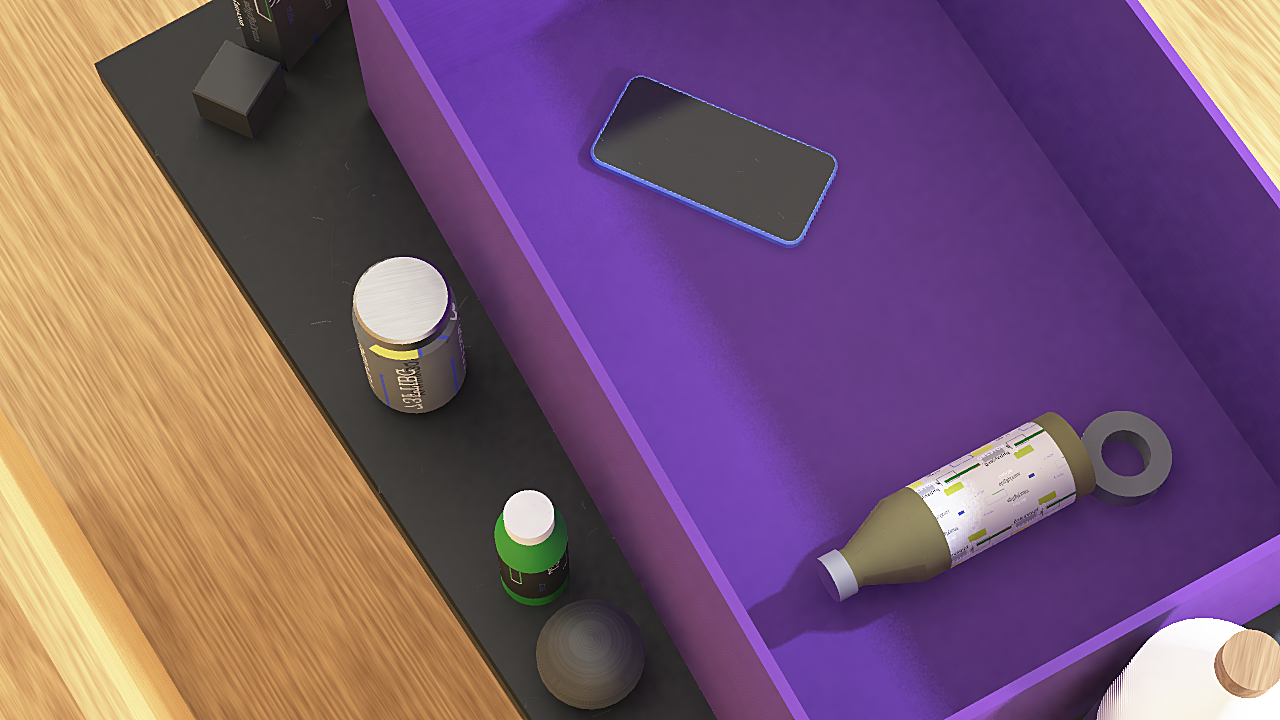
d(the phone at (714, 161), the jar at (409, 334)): 0.28 m
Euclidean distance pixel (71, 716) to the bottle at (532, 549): 0.87 m
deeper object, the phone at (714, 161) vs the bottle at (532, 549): The phone
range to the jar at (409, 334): 1.32 m
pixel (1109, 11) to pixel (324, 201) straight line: 0.54 m
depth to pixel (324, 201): 1.48 m
